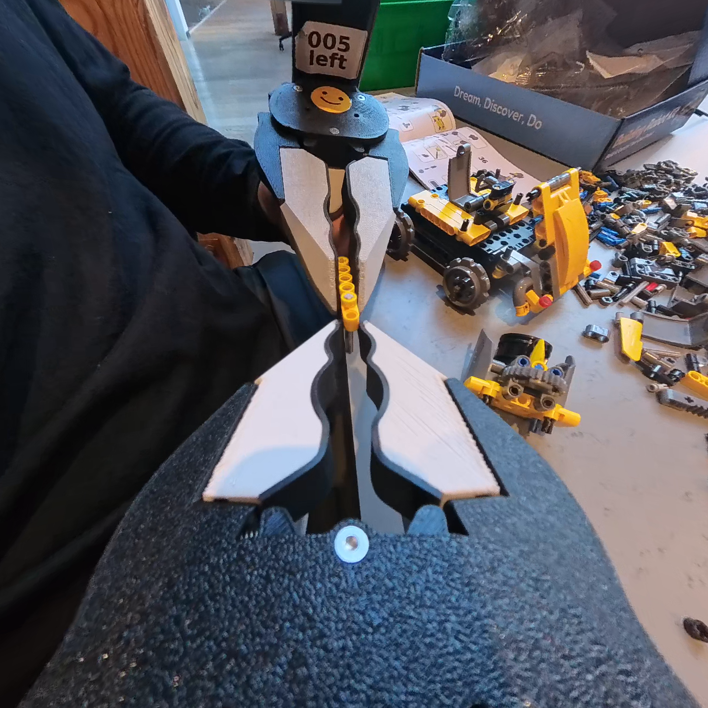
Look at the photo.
Can you see whether pixel [250, 404] or pixel [246, 381] is farther from the camera?
=> Pixel [246, 381].
Depth estimate for pixel [263, 669], please.
=> Approximately 1.5 inches.
distance camera pixel [510, 78]
=> Approximately 15.3 inches.
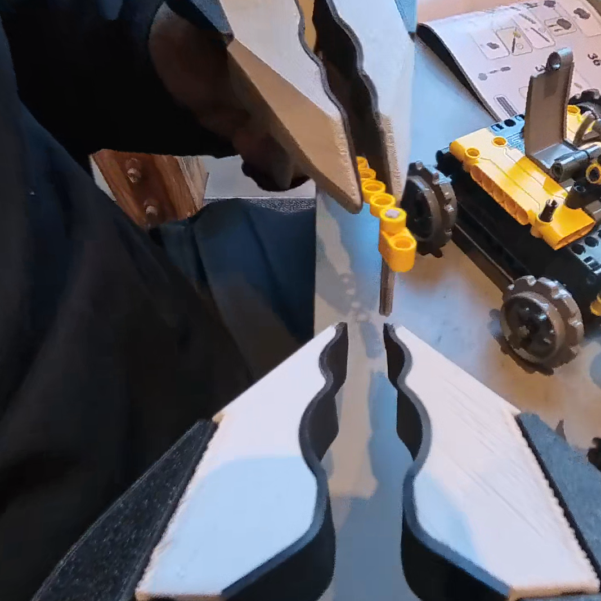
Can you see whether pixel [565, 157] or pixel [9, 395] is farther from the camera?
=> Pixel [565, 157].
Depth estimate for pixel [433, 294], please.
=> Approximately 8.5 inches.
distance camera pixel [184, 283]
=> Approximately 11.0 inches.
